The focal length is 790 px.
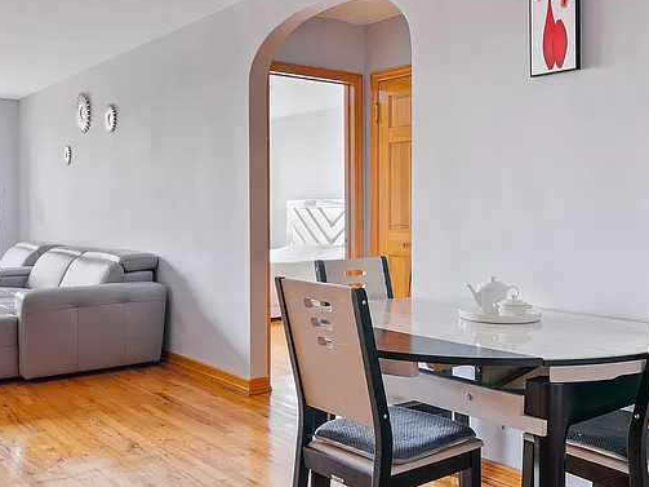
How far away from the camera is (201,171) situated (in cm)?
518

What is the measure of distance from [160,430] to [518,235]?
6.78 ft

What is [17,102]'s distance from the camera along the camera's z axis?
9040mm

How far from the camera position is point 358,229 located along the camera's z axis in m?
5.69

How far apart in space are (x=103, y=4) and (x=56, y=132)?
324 centimetres

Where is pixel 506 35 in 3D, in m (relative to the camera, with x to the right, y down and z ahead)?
(0.72, -0.83, 3.07)

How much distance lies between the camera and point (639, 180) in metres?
2.62

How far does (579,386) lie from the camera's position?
213 cm

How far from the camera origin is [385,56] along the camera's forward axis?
544 cm

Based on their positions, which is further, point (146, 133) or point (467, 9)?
point (146, 133)

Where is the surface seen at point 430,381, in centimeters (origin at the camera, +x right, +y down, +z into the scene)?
(31, 40, 233)

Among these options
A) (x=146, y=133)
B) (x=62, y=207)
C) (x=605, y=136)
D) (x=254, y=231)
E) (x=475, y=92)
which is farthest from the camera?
(x=62, y=207)

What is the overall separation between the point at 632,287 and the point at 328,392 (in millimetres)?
1149

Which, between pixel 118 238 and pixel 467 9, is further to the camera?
pixel 118 238

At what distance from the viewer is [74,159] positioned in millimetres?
7430

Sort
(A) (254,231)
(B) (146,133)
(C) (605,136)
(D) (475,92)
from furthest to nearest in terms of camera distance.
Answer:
1. (B) (146,133)
2. (A) (254,231)
3. (D) (475,92)
4. (C) (605,136)

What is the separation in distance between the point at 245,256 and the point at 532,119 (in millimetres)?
2200

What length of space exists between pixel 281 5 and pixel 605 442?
3.13m

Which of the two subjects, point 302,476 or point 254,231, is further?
point 254,231

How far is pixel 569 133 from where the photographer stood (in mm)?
2845

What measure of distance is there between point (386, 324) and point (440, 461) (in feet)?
1.49

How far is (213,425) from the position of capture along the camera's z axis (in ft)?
13.4

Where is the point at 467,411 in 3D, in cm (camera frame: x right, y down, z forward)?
(40, 46, 221)
